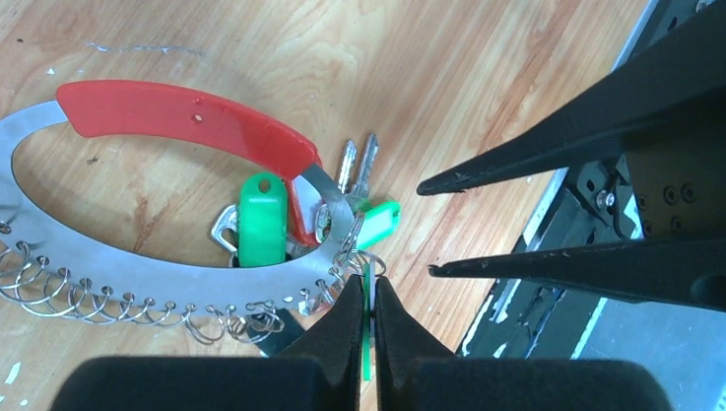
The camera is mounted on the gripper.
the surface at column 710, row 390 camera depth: 0.491 metres.
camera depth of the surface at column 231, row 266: 0.196 metres.
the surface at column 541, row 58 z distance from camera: 0.275 metres.
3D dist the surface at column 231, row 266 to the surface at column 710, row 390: 0.598 metres.
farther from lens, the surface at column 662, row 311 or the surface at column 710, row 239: The surface at column 662, row 311.
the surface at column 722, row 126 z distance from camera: 0.109 metres.
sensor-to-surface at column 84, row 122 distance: 0.135 metres.
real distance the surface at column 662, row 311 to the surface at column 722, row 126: 0.385 metres.
